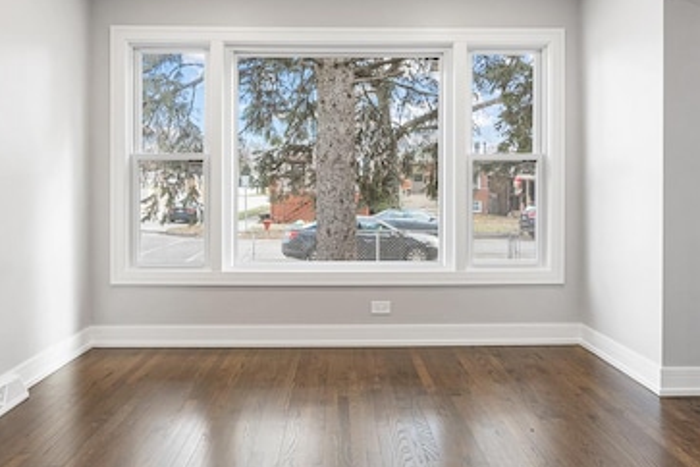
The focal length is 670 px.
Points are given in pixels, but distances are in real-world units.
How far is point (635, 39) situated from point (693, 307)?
1.63 meters

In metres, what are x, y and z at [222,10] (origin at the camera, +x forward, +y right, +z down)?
(4.79, -0.93, -1.63)

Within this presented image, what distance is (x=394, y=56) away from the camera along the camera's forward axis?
5.03m

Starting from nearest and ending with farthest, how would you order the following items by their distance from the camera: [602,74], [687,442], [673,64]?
[687,442] → [673,64] → [602,74]

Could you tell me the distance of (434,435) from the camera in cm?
316

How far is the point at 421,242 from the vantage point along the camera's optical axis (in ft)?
16.9

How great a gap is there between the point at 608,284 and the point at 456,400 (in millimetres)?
1540

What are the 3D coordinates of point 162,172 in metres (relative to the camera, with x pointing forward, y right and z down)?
(4.98, -1.41, -0.46)

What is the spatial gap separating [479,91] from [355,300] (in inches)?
72.1

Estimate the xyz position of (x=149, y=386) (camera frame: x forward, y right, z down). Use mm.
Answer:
(3926, -1167, 887)

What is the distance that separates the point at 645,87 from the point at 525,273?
1.64 meters

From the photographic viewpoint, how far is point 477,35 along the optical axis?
4851mm

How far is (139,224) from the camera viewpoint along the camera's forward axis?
5.02 m

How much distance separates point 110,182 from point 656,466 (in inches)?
154

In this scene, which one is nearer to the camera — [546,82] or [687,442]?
[687,442]

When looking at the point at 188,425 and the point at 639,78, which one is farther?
the point at 639,78

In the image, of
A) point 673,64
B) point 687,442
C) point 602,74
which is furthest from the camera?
point 602,74

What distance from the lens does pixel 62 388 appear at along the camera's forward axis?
3910 millimetres

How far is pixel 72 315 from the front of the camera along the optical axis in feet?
15.1

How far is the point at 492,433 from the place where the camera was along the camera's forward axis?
3.19 m

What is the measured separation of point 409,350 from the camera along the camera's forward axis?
15.9 feet

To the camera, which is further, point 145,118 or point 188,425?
point 145,118

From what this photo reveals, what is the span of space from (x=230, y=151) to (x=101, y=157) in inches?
36.8
